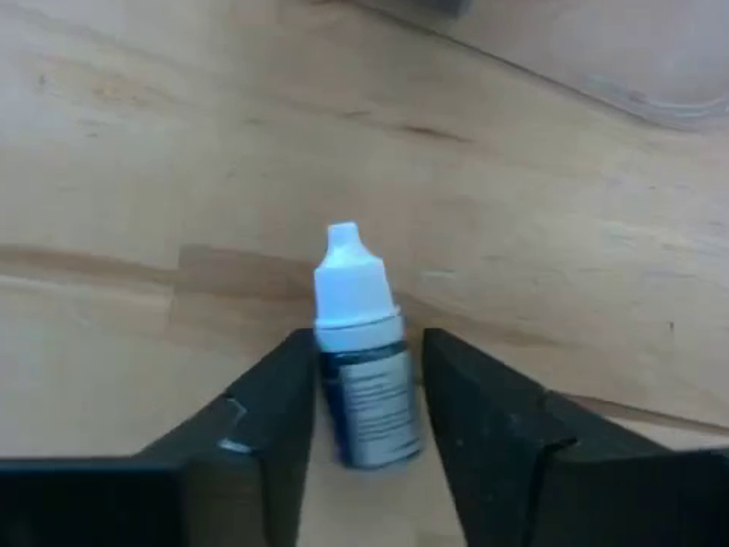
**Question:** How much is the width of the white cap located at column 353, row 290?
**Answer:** 0.014 m wide.

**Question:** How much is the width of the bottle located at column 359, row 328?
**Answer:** 0.016 m wide.

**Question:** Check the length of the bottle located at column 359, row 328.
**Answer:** About 0.048 m, I think.

